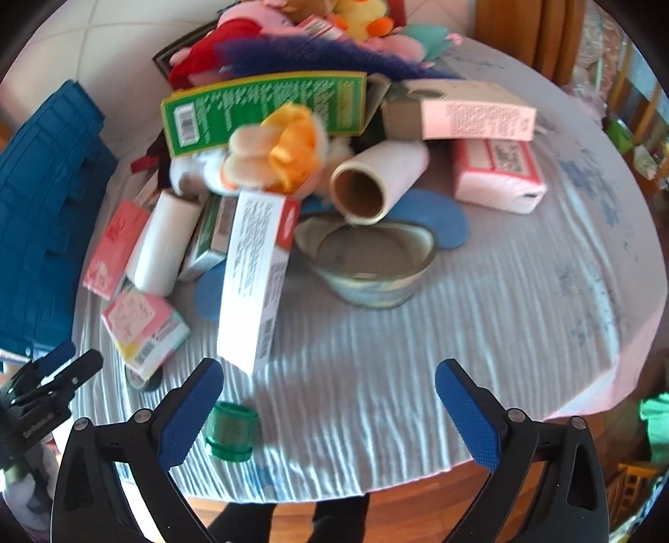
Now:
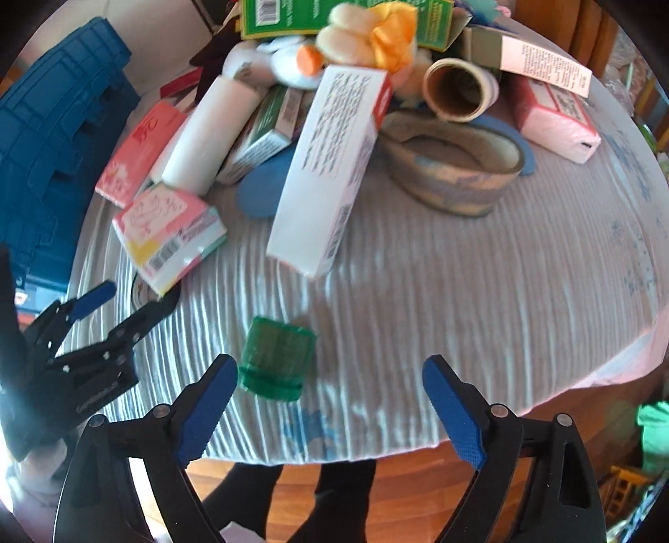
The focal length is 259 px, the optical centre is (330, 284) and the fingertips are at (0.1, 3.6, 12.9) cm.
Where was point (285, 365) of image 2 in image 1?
[237, 439]
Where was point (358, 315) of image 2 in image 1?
[289, 399]
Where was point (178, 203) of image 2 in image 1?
[148, 310]
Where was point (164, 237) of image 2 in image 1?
[142, 340]
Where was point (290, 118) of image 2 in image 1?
[225, 230]
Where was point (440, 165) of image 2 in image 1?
[342, 279]
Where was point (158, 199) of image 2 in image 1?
[134, 302]
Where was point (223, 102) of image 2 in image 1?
[169, 219]
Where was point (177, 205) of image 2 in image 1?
[148, 311]
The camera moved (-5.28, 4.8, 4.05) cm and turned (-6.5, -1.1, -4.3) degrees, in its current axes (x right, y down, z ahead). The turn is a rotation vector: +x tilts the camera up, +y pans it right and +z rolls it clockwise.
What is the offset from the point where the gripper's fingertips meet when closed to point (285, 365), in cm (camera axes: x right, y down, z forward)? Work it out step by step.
In image 1: (237, 439)
Lens distortion: too large to triangulate
Depth by eye: about 13.3 cm
Right of the camera: about -2.4 cm
Down from the camera: about 4.3 cm
Offset = (right, down, depth) - fingertips = (-2.4, 4.3, 13.3) - (0.1, 3.6, 12.9) = (-2.5, 0.7, 0.4) cm
Would closing now pinch that exact spot? maybe
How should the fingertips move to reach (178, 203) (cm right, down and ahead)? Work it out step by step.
In image 1: (148, 310)
Lens distortion: too large to triangulate
Depth by eye: about 16.0 cm
Right of the camera: about -11.2 cm
Down from the camera: about -6.0 cm
Offset = (right, down, depth) - fingertips = (-11.2, -6.0, 16.0) - (0.1, 3.6, 12.9) = (-11.3, -9.6, 3.1) cm
Would closing now pinch that exact spot? no
